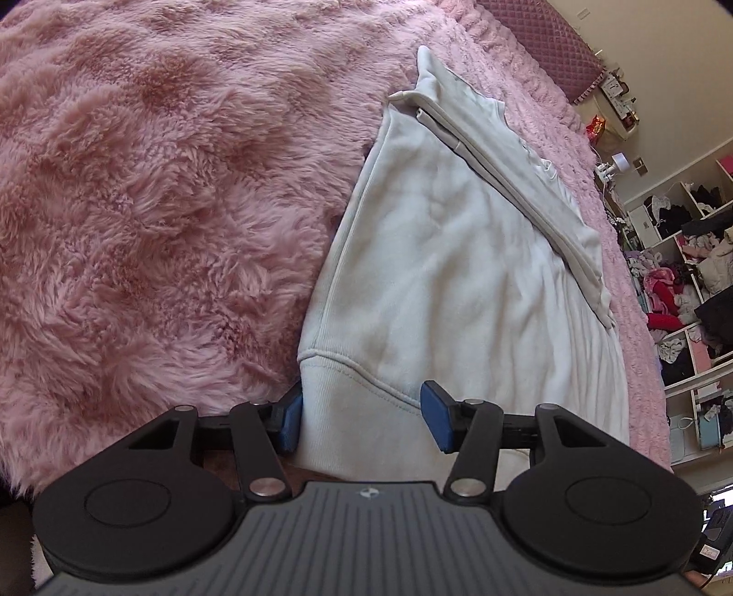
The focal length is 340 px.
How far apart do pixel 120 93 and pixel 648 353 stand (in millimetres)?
934

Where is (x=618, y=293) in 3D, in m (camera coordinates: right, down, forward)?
(0.528, -0.027, 0.579)

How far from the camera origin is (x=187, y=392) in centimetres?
10.9

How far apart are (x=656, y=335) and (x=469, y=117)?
221.3cm

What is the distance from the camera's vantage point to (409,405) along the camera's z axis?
15.4 cm

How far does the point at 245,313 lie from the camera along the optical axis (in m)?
0.134

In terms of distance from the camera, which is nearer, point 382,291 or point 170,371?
point 170,371

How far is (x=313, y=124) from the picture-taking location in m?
0.203

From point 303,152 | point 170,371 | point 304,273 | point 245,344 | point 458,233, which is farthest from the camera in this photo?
point 458,233

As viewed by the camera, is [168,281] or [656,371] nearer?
[168,281]

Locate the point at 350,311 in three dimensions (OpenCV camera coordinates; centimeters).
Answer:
(-0.8, 0.3, 15.8)

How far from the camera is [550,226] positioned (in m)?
0.378

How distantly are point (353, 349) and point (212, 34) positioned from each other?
253mm

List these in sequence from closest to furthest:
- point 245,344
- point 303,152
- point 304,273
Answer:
point 245,344 → point 304,273 → point 303,152

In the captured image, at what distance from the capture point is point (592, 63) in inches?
53.07

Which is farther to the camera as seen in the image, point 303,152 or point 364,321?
point 303,152

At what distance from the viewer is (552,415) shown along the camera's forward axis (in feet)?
0.276

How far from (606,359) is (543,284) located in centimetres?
19.2

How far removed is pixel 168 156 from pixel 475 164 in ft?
1.000

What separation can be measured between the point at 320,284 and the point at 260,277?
0.029 meters

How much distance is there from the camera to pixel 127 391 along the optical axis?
9.5cm

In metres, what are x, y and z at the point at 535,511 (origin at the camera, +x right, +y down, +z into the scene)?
(0.030, 0.037, 0.048)

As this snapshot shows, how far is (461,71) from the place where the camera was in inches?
20.58
